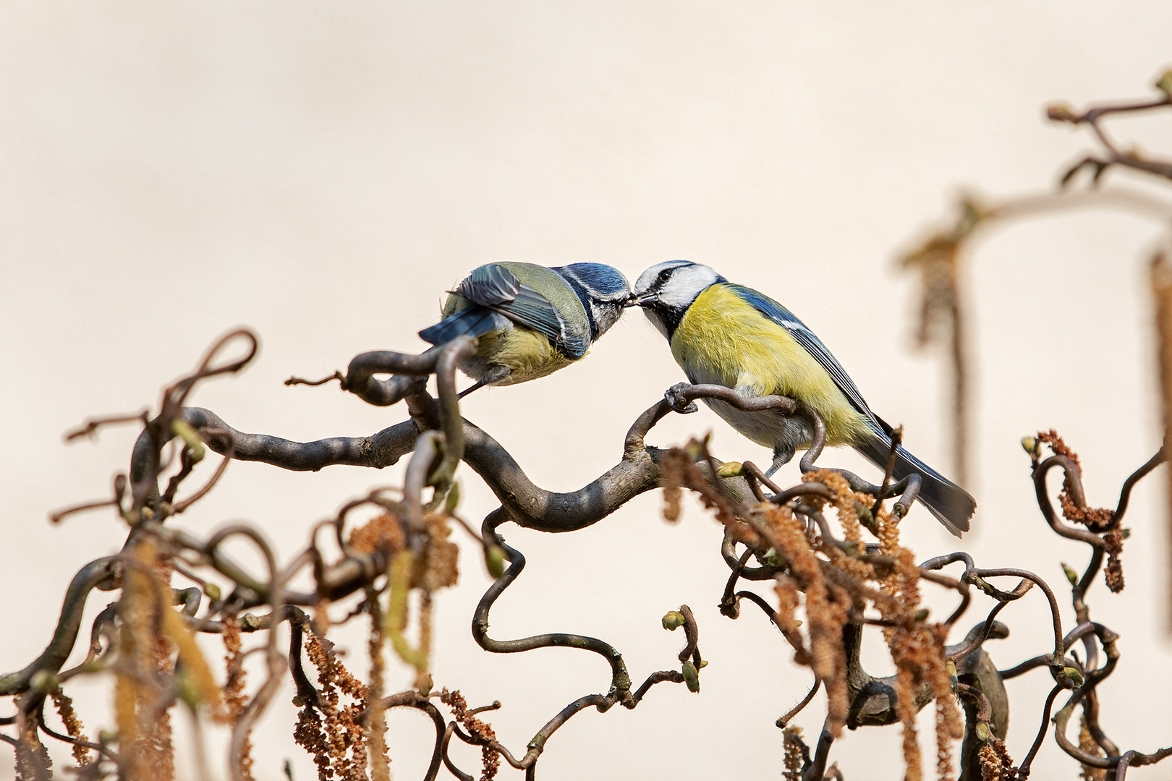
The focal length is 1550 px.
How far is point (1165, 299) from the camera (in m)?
0.214
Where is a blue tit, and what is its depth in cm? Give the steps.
Location: (778, 368)
Opposite edges: (642, 274), (968, 520)
Apparent size = √((968 - 642)² + (520 - 274)²) = 408 px
Physical size ≈ 11.5 cm
Distance = focal length × physical size / apparent size = 1550 × 11.5 / 408 = 43.7 cm
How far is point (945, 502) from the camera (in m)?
0.411
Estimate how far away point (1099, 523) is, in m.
0.297
